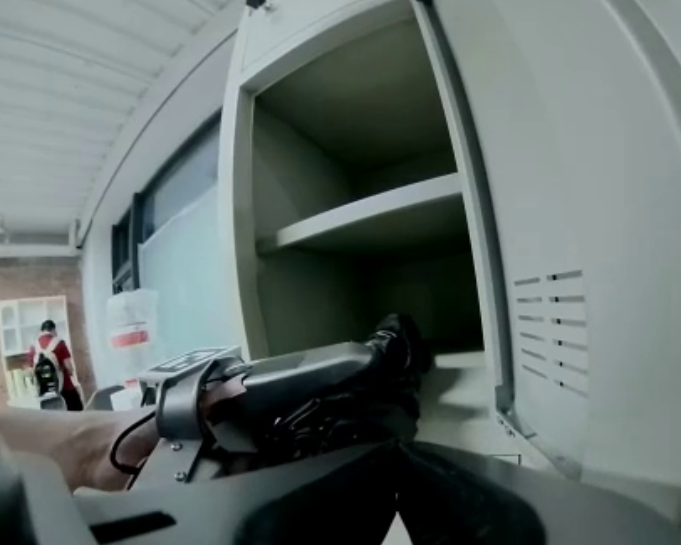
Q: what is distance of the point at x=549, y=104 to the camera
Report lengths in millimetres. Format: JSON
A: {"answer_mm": 70}
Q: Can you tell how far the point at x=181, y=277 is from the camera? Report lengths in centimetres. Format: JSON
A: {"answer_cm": 172.9}
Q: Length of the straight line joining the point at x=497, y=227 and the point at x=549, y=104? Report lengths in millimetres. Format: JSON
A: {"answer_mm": 90}
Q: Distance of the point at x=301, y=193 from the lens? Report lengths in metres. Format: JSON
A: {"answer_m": 0.400}
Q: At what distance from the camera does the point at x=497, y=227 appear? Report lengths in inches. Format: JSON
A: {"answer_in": 5.8}
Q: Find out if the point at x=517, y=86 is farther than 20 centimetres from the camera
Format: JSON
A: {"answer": false}
